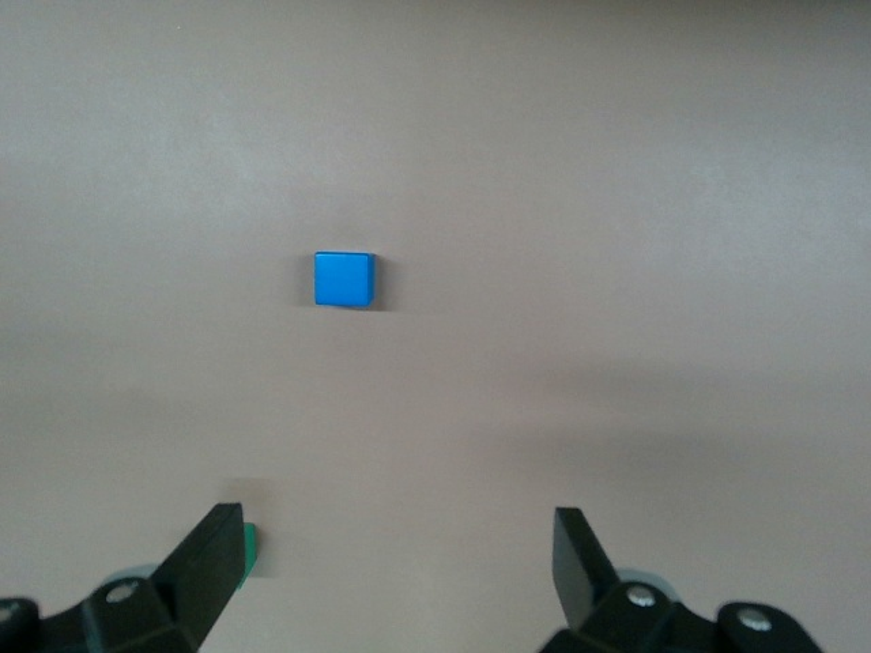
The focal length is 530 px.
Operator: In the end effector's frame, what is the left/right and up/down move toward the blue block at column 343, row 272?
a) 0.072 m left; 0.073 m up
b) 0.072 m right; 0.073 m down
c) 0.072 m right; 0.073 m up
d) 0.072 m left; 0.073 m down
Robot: a
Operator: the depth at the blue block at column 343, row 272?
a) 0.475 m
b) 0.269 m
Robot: a
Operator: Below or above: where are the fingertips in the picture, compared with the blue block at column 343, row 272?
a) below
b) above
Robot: a
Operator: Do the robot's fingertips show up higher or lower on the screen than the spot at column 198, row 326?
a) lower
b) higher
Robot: a
